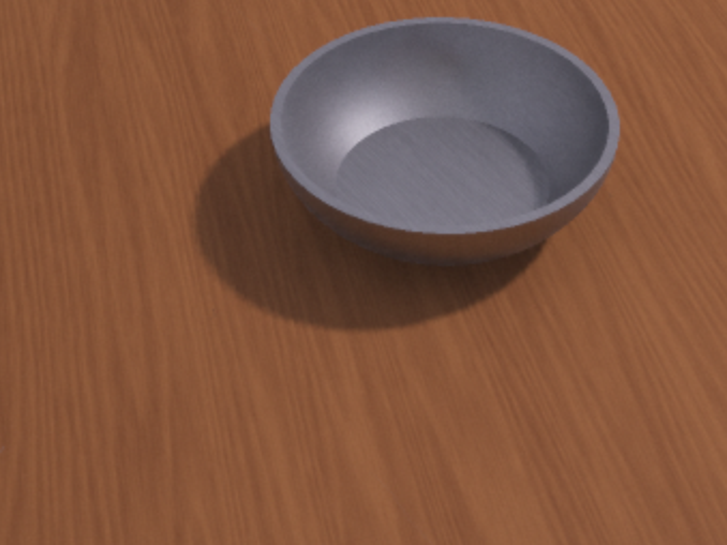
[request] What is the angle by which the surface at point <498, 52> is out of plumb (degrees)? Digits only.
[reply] 17
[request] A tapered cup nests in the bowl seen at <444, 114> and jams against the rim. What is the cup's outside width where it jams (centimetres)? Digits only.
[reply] 10.1
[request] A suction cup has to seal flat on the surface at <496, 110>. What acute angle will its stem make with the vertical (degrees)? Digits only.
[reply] 44
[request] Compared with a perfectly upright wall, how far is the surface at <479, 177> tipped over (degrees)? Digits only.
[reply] 90
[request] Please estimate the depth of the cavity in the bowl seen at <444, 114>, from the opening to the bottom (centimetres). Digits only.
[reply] 2.8
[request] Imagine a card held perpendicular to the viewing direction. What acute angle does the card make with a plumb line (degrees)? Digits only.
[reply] 45
